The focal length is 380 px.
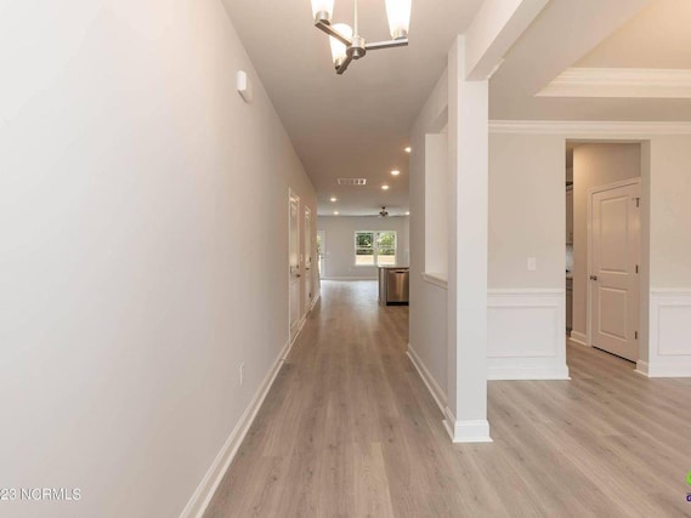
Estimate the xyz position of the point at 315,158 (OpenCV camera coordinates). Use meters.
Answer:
(-0.44, -1.50, 5.62)

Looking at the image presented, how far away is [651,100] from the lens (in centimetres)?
302

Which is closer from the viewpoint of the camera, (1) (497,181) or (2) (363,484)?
(2) (363,484)

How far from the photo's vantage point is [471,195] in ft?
7.78

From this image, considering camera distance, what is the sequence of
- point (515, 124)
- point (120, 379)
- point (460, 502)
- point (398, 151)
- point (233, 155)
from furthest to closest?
point (398, 151) > point (515, 124) > point (233, 155) > point (460, 502) > point (120, 379)

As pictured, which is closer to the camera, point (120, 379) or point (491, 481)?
point (120, 379)

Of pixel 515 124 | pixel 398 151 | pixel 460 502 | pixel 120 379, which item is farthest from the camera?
pixel 398 151

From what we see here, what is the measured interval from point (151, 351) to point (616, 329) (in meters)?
4.69

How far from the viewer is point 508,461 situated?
83.5 inches

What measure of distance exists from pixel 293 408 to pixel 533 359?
7.60 feet

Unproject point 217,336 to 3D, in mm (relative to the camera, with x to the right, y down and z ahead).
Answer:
(-685, 419, 2071)

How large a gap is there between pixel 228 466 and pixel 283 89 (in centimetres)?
282

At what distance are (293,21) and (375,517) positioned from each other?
2698 mm

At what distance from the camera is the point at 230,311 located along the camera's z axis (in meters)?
2.28

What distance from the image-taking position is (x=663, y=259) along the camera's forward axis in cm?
354

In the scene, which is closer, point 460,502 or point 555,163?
point 460,502

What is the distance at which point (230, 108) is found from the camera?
230cm

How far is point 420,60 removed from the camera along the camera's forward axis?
106 inches

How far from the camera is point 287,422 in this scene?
2.66 m

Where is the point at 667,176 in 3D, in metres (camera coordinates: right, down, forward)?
(3.13, -0.80, 3.54)

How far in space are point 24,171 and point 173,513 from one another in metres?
1.36

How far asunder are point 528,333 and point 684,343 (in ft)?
4.99

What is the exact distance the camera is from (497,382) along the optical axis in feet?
11.4
